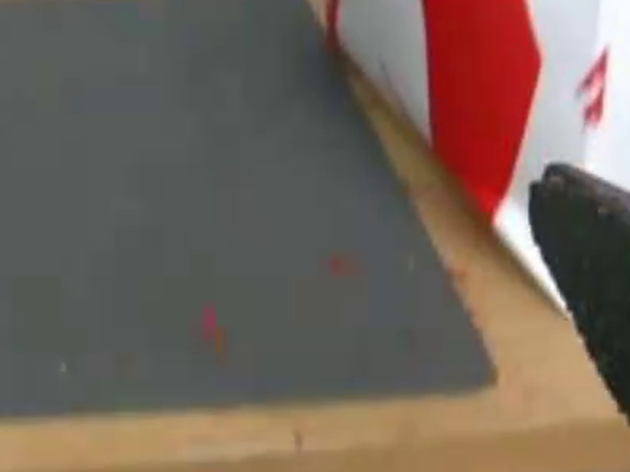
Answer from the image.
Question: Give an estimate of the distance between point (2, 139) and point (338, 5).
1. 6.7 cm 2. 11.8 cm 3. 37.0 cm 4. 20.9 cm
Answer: 4. 20.9 cm

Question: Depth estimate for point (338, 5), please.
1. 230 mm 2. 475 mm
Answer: 2. 475 mm

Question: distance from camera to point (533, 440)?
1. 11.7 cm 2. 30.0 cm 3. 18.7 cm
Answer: 2. 30.0 cm

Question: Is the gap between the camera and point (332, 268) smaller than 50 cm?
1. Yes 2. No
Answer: 1. Yes

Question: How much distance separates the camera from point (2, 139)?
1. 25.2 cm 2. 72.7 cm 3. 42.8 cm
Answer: 3. 42.8 cm

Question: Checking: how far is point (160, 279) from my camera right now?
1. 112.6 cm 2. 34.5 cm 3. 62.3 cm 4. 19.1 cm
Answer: 2. 34.5 cm

